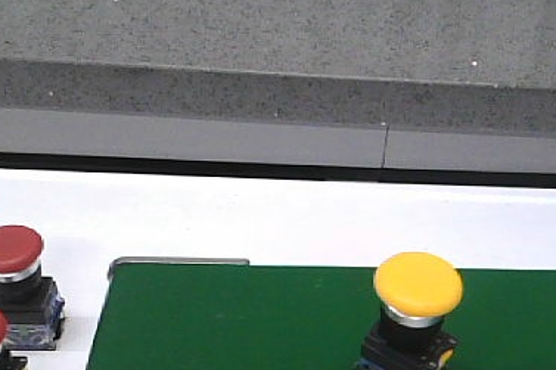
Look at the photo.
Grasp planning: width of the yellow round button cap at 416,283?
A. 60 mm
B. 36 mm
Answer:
B
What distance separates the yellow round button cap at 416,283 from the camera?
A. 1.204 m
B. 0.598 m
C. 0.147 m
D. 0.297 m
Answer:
D
